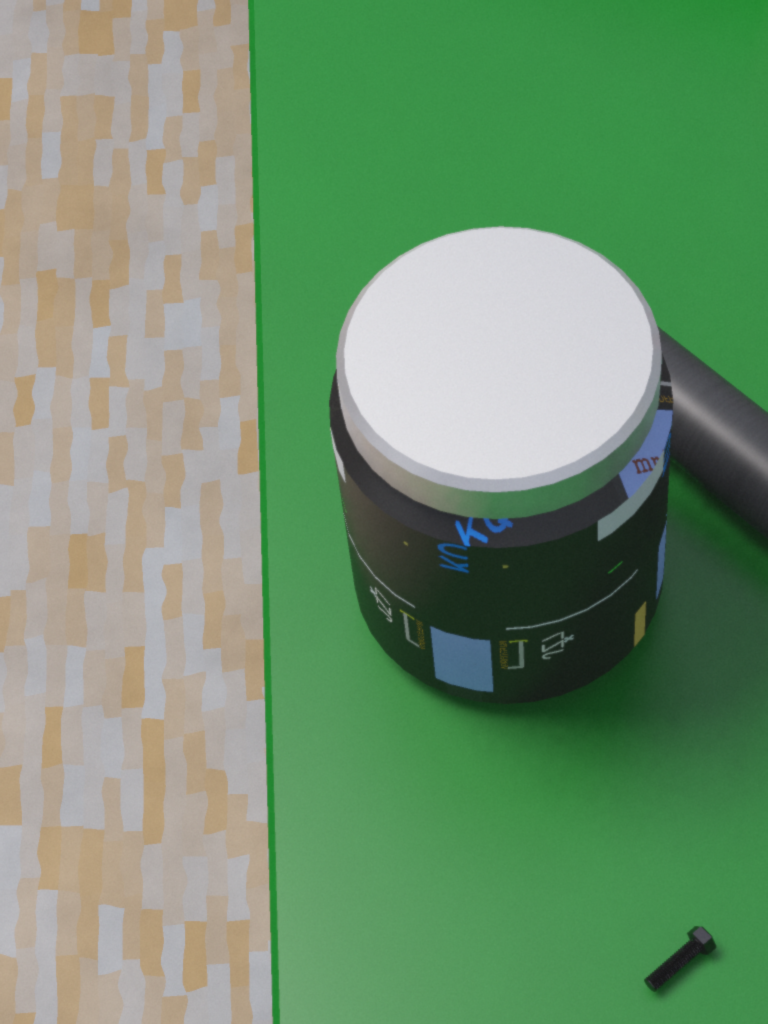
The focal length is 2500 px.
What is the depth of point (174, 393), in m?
1.672
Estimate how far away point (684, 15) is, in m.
0.736
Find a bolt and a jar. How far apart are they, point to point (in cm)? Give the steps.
Bolt: pixel (682, 957), depth ≈ 57.6 cm
Jar: pixel (503, 462), depth ≈ 53.8 cm
Offset across the image ≈ 12.1 cm
Depth offset = 57.6 - 53.8 = 3.8 cm
Straight-line distance = sqrt(offset across the image^2 + depth offset^2) = sqrt(12.1^2 + 3.8^2) = 12.7 cm
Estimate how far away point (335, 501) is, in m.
0.655
